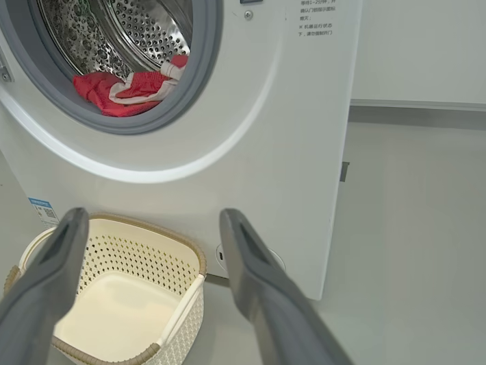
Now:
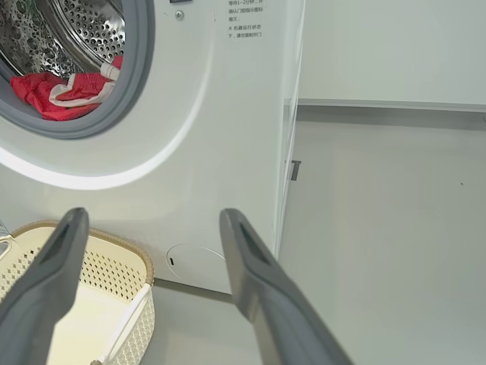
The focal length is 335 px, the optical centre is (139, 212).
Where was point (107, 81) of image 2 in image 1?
[165, 79]
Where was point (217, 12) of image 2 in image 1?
[288, 12]
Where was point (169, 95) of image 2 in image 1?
[231, 92]
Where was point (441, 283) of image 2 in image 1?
out of view
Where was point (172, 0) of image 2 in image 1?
[242, 1]
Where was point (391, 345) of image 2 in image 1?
[446, 348]
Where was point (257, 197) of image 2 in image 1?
[315, 194]
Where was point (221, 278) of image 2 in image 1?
hidden
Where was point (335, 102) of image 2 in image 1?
[387, 102]
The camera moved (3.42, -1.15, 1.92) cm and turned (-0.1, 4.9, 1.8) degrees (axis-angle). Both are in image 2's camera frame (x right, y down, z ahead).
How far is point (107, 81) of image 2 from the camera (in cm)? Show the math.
Same point in image 1: (165, 79)
Lens distortion: small
With the camera's turn undone = (165, 79) rotated by (0.1, -4.9, -1.8) degrees = (132, 78)
Parallax in x = 132 - 107 = 25 px
Pixels from centre = 132 - 139 = -7 px
Depth = (focal length × move right - pixels from centre × move ahead) / parallax = (335 × 3.42 - (-7) × 1.92) / 25 = (1145.7 - (-13.44)) / 25 = 1159.14 / 25 = 46.4 cm
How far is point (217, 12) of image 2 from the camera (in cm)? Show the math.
Same point in image 1: (288, 12)
Lens distortion: small
With the camera's turn undone = (288, 12) rotated by (0.1, -4.9, -1.8) degrees = (249, 14)
Parallax in x = 249 - 217 = 32 px
Pixels from centre = 249 - 139 = 110 px
Depth = (focal length × move right - pixels from centre × move ahead) / parallax = (335 × 3.42 - 110 × 1.92) / 32 = (1145.7 - 211.2) / 32 = 934.5 / 32 = 29.2 cm
